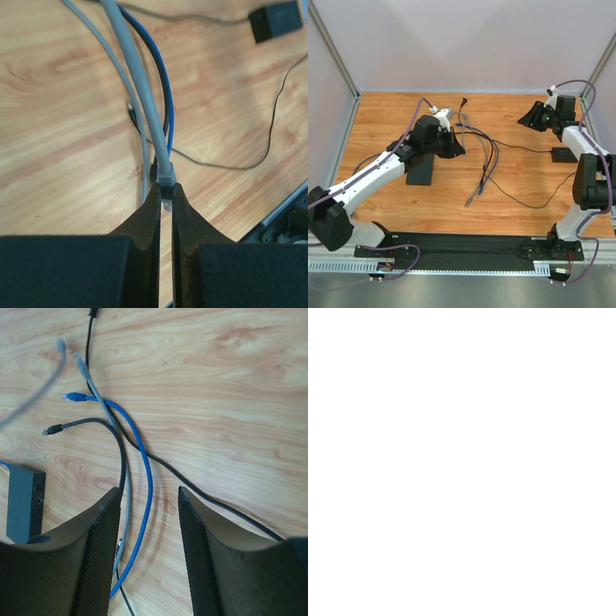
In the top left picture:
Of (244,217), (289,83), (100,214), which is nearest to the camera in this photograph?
(100,214)

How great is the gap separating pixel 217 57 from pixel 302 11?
0.31 metres

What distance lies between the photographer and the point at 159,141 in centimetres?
11.7

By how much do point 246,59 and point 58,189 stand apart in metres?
0.38

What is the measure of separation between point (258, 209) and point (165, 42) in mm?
337

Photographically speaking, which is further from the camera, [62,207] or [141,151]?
[141,151]

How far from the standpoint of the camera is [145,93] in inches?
4.57

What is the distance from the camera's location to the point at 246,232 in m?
0.45

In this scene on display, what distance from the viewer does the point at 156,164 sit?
0.35 m

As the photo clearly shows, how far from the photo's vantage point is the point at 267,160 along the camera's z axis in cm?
47.3

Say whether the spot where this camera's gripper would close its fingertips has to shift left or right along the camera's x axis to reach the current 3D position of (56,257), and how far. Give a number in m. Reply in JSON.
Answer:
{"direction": "left", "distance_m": 0.021}

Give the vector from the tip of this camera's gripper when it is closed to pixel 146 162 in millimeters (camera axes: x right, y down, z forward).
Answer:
(-18, -10, 200)

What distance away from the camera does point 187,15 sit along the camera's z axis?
0.38 metres

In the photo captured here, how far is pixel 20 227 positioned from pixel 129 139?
0.16 m

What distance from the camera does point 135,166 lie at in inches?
13.55

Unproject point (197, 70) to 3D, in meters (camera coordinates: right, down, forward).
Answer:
(0.069, -0.132, 0.393)

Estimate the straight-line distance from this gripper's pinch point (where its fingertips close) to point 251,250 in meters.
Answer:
0.12

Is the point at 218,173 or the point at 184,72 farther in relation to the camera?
the point at 218,173

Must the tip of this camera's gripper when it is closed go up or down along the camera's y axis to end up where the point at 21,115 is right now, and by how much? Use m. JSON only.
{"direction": "up", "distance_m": 0.063}

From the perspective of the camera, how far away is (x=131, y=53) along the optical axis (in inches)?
4.40

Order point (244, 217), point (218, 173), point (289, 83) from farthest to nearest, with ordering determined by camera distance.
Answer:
point (289, 83) > point (244, 217) > point (218, 173)

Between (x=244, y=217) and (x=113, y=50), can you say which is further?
(x=244, y=217)

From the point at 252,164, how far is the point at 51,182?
0.34m

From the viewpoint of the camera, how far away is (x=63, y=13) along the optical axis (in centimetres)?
30.0

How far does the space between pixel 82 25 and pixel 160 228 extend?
305mm

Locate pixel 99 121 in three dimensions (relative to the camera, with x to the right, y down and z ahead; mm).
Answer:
(-68, -41, 321)

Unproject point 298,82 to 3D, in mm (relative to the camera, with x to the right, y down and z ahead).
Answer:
(313, -154, 521)
